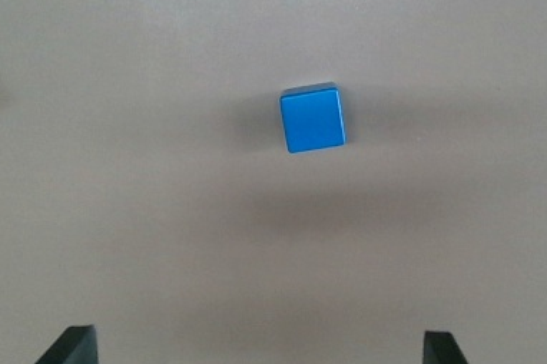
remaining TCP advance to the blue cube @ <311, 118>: 30.7 cm
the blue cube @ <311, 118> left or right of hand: right
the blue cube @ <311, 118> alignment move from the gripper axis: 2.2 cm right; 4.3 cm up
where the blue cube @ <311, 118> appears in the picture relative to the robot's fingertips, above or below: above
